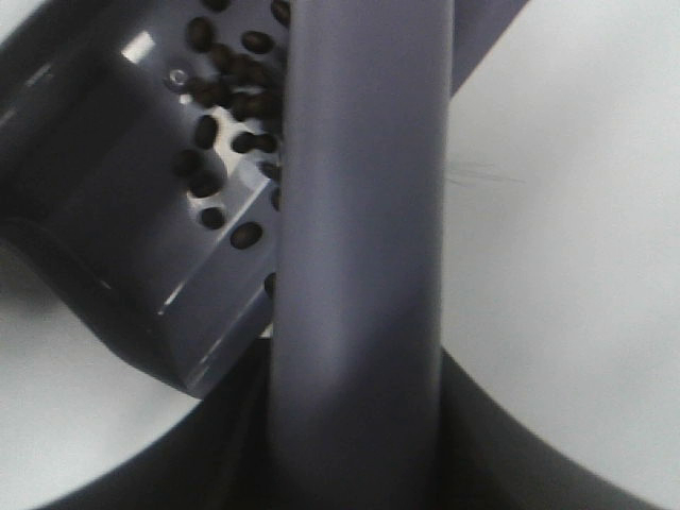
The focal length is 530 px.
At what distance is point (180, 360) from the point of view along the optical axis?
0.191m

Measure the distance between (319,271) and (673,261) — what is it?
0.163 m

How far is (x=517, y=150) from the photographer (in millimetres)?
193

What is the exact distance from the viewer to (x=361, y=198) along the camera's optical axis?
0.096 m

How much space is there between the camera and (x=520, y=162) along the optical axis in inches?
7.60

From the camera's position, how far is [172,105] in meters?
0.187

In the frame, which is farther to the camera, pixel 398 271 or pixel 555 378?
pixel 555 378

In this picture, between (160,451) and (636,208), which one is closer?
(160,451)

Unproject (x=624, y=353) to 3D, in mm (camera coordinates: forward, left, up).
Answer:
(199, -105, -43)

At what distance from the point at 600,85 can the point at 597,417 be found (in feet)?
0.400

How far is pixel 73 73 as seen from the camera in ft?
0.608

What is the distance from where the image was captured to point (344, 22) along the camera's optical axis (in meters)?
0.099

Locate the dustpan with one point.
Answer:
(107,213)

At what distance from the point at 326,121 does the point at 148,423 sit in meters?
0.148

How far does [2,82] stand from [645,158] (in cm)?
22.4

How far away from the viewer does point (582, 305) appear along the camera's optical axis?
19.8cm

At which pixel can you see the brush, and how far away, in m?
(361, 213), 0.096 m

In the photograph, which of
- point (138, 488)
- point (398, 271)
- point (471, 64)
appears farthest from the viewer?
point (471, 64)

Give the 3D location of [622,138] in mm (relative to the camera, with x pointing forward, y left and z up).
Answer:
(195, -102, 36)

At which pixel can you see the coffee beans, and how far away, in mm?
(244, 142), 187 mm
